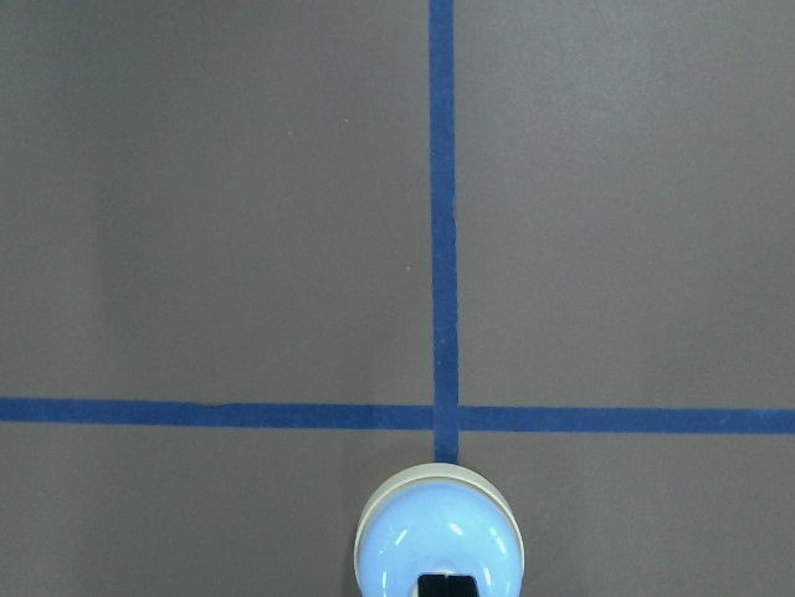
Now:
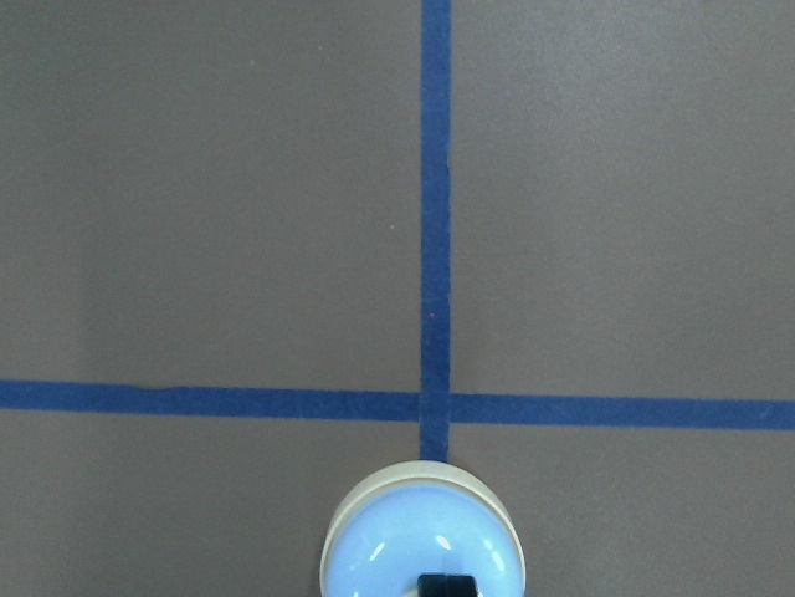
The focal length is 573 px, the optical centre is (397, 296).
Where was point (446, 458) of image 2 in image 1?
[456, 460]
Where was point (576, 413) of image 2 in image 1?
[566, 421]
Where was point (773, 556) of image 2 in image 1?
[735, 541]
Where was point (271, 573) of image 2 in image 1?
[311, 559]
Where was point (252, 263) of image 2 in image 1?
[293, 299]
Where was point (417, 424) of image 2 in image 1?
[432, 432]
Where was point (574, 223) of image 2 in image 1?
[561, 262]
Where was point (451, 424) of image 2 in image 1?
[460, 432]
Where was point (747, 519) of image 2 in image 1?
[712, 509]
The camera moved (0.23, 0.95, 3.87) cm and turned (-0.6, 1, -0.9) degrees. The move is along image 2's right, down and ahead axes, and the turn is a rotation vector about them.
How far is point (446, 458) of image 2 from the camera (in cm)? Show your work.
Match in image 1: (456, 460)
Lens distortion: small
Corrected for the turn = (456, 460) rotated by (0.6, -1, 0.9) degrees = (443, 454)
Shift in y = 454 - 458 = -4 px, too small to triangulate
Depth ≈ 19.4 cm
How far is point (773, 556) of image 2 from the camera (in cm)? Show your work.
Match in image 1: (735, 541)
Lens distortion: small
Corrected for the turn = (735, 541) rotated by (0.6, -1, 0.9) degrees = (716, 537)
Shift in x = 716 - 773 = -57 px
Pixels from centre = 716 - 397 = 319 px
Depth = (focal length × move right - pixels from centre × move ahead) / shift = (573 × 0.23 - 319 × 3.87) / (-57) = (131.79 - 1234.53) / (-57) = -1102.74 / (-57) = 19.3 cm
